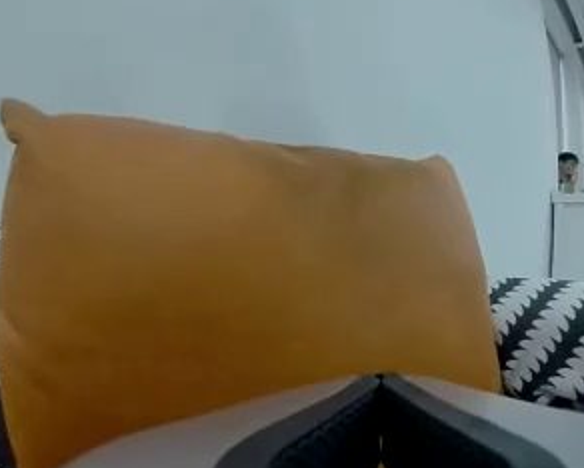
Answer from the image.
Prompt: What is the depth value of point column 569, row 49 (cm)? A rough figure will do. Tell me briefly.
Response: About 198 cm.

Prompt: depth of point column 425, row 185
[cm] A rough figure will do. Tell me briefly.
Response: 31 cm, roughly.

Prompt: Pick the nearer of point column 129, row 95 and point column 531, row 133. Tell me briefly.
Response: point column 129, row 95

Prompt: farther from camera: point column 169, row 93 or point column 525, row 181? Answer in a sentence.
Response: Point column 525, row 181, it's more distant.

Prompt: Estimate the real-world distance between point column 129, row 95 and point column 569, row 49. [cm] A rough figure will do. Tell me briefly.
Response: Just about 387 cm.

